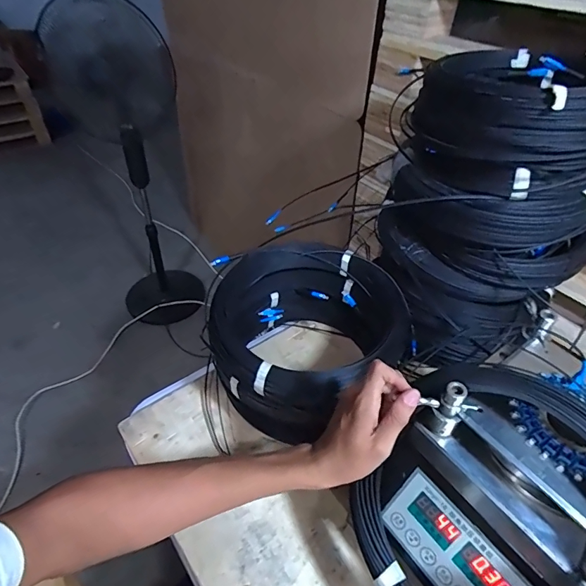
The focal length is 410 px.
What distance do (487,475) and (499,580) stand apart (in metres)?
0.106

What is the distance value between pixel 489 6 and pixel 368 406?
3.385 feet

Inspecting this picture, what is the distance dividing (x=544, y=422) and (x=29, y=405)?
70.32 inches

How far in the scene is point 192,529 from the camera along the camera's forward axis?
1.870 ft

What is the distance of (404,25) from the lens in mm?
923

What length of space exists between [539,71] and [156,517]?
85.4cm

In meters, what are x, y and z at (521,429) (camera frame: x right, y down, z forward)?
(0.225, 0.134, 0.403)

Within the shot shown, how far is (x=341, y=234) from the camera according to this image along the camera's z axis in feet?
4.221

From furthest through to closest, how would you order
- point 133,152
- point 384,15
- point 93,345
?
point 93,345
point 133,152
point 384,15

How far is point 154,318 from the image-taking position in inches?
75.85

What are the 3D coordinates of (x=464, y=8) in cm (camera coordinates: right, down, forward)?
(40.2, -66.6, 95.7)

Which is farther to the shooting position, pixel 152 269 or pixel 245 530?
pixel 152 269

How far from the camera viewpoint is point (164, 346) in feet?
6.036

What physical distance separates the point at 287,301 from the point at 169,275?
4.595 ft

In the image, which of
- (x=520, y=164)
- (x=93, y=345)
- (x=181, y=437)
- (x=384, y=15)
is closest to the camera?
(x=520, y=164)

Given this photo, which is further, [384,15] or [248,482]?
[384,15]

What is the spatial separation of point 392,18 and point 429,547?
103.7cm

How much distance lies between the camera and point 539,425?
0.405 m

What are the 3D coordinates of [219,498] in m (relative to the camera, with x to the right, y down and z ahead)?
(-0.073, 0.205, 0.407)

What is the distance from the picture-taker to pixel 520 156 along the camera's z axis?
55.1cm

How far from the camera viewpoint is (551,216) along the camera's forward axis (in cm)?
58.3

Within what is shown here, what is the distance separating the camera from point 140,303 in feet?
6.524
